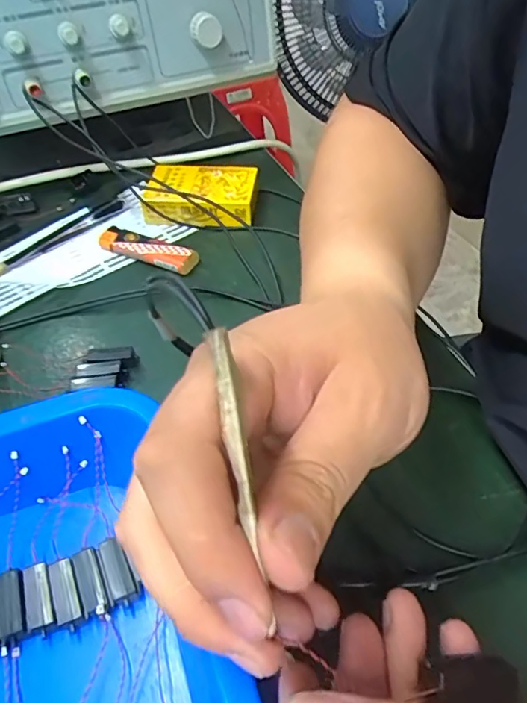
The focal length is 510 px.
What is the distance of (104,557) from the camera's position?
22.6 cm

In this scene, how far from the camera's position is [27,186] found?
0.442 metres

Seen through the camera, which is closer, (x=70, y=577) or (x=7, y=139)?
(x=70, y=577)

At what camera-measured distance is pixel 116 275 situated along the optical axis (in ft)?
1.249

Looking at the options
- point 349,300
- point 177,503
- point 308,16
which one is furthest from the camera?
point 308,16

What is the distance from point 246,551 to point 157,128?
505 millimetres

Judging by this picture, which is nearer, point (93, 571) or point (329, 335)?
point (329, 335)

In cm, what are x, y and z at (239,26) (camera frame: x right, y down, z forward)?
(-2.0, -26.7, 42.1)

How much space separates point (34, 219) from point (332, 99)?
0.539 meters

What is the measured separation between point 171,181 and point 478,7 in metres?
0.249

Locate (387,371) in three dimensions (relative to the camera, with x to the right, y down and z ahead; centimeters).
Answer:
(4.2, 0.7, 17.2)

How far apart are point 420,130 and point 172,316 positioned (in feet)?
0.669

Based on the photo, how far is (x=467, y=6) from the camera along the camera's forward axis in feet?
0.882

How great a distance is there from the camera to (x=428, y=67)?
306mm

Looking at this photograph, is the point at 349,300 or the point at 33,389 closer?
the point at 349,300

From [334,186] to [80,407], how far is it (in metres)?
0.198

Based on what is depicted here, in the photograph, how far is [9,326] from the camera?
344 millimetres

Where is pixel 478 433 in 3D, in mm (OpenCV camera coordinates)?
(116, 44, 278)

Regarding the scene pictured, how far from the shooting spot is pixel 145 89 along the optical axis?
0.421 meters

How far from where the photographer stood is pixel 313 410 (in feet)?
0.540

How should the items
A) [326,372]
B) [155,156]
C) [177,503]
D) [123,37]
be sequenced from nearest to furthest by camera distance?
1. [177,503]
2. [326,372]
3. [123,37]
4. [155,156]

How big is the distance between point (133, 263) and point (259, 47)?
219 mm

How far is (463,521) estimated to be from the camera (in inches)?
9.72
